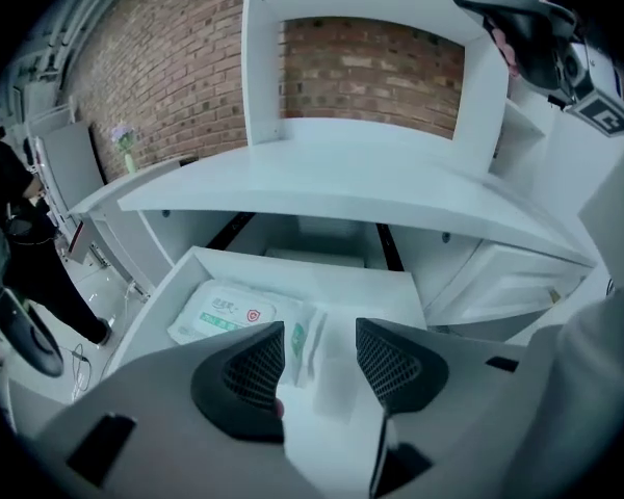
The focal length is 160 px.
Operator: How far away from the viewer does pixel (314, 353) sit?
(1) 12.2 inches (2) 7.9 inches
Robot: (2) 7.9 inches
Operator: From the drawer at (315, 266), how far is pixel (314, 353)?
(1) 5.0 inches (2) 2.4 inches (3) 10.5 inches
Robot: (1) 5.0 inches
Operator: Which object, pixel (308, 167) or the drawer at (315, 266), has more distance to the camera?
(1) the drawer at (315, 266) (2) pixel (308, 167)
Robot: (1) the drawer at (315, 266)
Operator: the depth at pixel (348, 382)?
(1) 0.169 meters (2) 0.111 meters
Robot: (1) 0.169 meters
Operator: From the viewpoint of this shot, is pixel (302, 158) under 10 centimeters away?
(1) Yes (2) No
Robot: (2) No
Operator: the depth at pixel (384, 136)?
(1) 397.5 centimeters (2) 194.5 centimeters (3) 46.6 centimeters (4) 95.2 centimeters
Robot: (3) 46.6 centimeters
